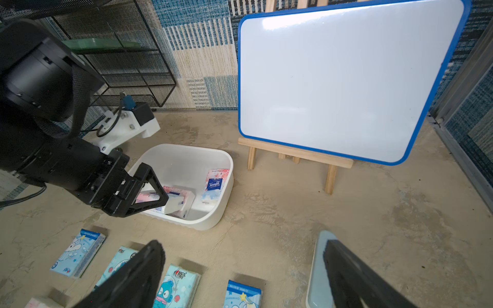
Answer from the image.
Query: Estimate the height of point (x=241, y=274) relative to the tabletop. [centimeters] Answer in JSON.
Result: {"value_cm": 0.0}
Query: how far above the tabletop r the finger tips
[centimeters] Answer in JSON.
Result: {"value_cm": 24.0}
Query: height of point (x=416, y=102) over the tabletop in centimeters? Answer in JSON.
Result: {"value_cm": 17.4}
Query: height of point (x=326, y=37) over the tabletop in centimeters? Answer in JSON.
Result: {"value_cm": 24.6}
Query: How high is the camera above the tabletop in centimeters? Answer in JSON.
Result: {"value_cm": 34.3}
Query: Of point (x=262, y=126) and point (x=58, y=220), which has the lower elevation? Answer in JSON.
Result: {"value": "point (x=58, y=220)"}
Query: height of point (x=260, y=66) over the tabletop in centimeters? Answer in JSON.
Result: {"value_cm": 20.9}
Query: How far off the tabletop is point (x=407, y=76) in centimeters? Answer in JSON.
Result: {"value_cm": 20.4}
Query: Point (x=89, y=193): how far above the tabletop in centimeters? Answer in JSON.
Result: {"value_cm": 19.2}
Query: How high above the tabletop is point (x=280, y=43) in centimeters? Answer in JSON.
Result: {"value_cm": 24.1}
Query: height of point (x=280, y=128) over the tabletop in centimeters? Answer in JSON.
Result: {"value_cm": 11.4}
